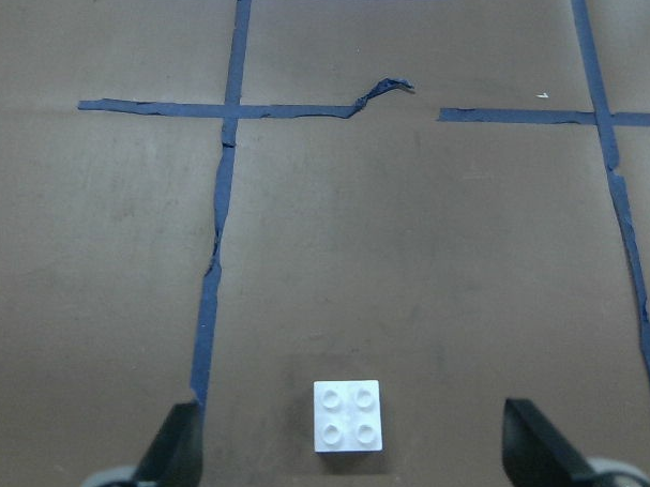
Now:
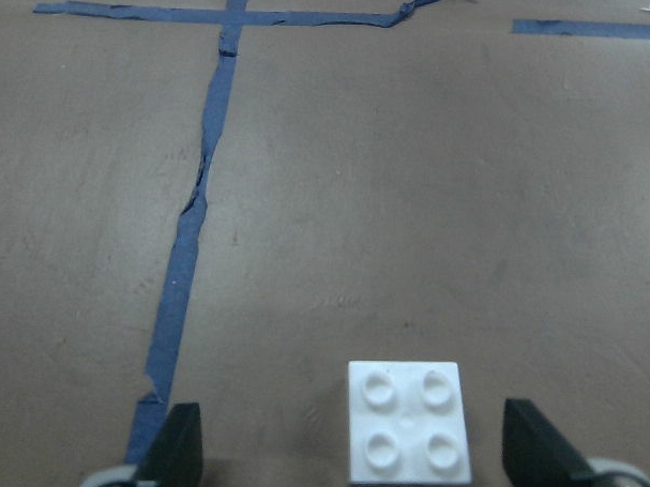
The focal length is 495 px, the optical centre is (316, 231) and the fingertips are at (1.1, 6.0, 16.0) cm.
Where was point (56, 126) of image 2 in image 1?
[109, 210]
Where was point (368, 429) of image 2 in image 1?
[324, 422]
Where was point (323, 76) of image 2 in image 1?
[299, 162]
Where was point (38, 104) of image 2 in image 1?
[94, 191]
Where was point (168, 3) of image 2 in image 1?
[180, 99]
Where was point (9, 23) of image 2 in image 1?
[61, 119]
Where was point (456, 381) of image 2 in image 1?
[377, 392]
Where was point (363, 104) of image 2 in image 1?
[328, 185]
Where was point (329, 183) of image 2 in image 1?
[303, 250]
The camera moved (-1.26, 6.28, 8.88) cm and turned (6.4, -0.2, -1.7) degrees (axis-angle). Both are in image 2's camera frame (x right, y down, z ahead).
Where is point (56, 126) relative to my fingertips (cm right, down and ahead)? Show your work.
In image 1: (109, 210)
Lens distortion: small
With the camera's turn undone = (109, 210) rotated by (-6.4, 0.2, 1.7) degrees = (111, 259)
Disparity in y = 259 - 126 = 133 px
Pixels from centre = 259 - 231 = 28 px
Depth = (focal length · move down - pixels from centre · move ahead) / disparity = (495 · 6.28 - 28 · 8.88) / 133 = (3108.6 - 248.64) / 133 = 2859.96 / 133 = 21.5 cm
Right of the camera = (x - centre x) · depth / focal length = (56 - 316) · 21.5 / 495 = -11.3 cm
Down from the camera = (y - centre y) · depth / focal length = (126 - 231) · 21.5 / 495 = -4.6 cm
Offset = (right, down, depth) - fingertips = (-11.3, -4.6, 21.5) - (1.1, 6.0, 16.0) = (-12.4, -10.6, 5.5) cm
If I closed now, would that point be between the fingertips? no
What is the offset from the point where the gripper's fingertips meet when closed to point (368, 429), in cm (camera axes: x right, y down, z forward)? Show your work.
In image 1: (324, 422)
Lens distortion: small
With the camera's turn undone = (324, 422) rotated by (-6.4, 0.2, 1.7) degrees = (319, 489)
Disparity in y = 489 - 429 = 60 px
Pixels from centre = 489 - 231 = 258 px
Depth = (focal length · move down - pixels from centre · move ahead) / disparity = (495 · 6.28 - 258 · 8.88) / 60 = (3108.6 - 2291.04) / 60 = 817.56 / 60 = 13.6 cm
Right of the camera = (x - centre x) · depth / focal length = (368 - 316) · 13.6 / 495 = 1.4 cm
Down from the camera = (y - centre y) · depth / focal length = (429 - 231) · 13.6 / 495 = 5.4 cm
Offset = (right, down, depth) - fingertips = (1.4, 5.4, 13.6) - (1.1, 6.0, 16.0) = (0.3, -0.6, -2.4) cm
If I closed now, would that point be between the fingertips? yes
